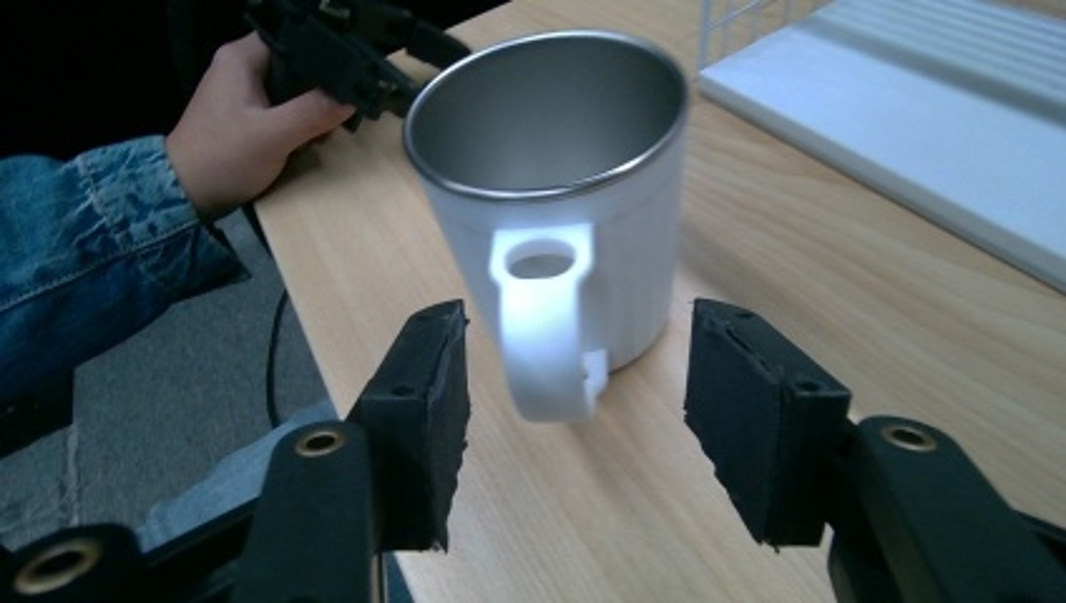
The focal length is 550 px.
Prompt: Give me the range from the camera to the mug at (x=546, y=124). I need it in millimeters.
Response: I'd estimate 193 millimeters.

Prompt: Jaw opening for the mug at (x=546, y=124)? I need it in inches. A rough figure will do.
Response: 3 inches wide.

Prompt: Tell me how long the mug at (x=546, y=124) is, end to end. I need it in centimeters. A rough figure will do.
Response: around 12 centimeters

